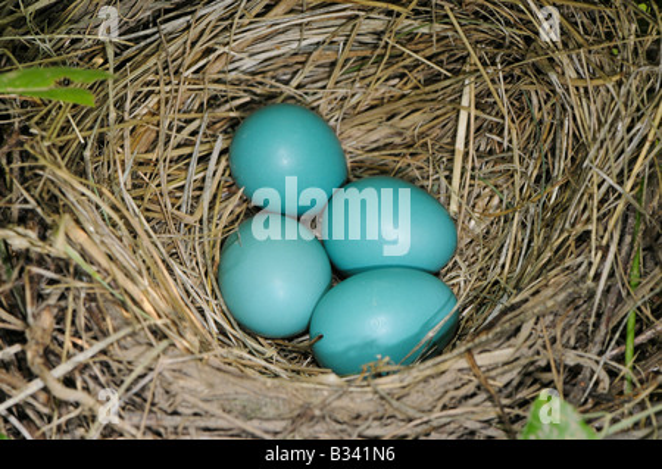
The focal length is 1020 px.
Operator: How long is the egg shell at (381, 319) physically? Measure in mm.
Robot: 28
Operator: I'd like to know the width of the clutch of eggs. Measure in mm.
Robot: 43
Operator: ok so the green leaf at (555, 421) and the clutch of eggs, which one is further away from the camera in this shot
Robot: clutch of eggs
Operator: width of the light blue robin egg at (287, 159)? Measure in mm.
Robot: 21
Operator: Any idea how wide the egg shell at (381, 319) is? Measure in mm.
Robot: 17
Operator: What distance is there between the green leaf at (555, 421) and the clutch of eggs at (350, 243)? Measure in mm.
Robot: 61
